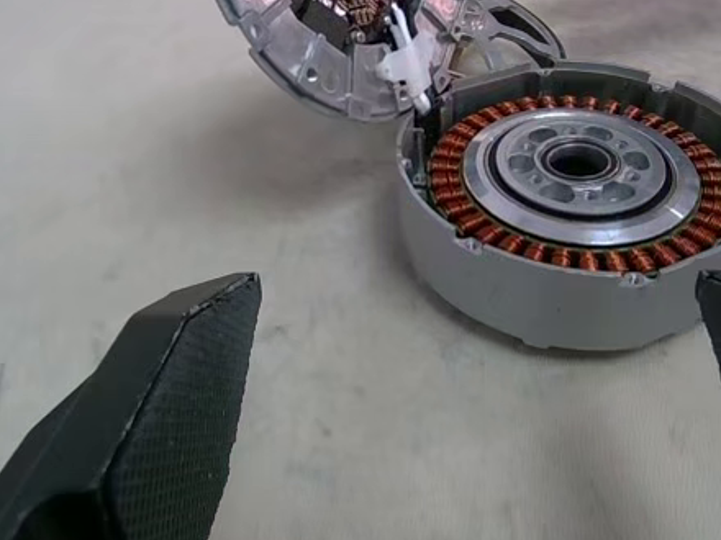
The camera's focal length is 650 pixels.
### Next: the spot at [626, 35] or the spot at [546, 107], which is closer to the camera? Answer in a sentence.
Of the spot at [626, 35] and the spot at [546, 107], nearest the camera position is the spot at [546, 107].

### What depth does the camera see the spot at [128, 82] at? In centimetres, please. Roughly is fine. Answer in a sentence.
By my estimate, the spot at [128, 82] is 24 centimeters from the camera.

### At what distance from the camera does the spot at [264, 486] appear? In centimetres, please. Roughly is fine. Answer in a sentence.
The spot at [264, 486] lies at roughly 13 centimeters from the camera.

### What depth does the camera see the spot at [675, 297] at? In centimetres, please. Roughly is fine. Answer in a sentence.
By my estimate, the spot at [675, 297] is 13 centimeters from the camera.

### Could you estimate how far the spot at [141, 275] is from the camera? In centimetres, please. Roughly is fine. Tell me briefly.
The depth of the spot at [141, 275] is 17 centimeters.

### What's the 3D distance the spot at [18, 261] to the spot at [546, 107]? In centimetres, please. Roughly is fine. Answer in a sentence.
The distance from the spot at [18, 261] to the spot at [546, 107] is 15 centimeters.

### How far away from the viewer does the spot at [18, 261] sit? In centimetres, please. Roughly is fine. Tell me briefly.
The spot at [18, 261] is at a depth of 18 centimeters.

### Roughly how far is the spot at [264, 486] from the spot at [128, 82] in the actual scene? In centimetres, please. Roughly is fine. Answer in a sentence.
A string stretched from the spot at [264, 486] to the spot at [128, 82] would measure 17 centimeters.

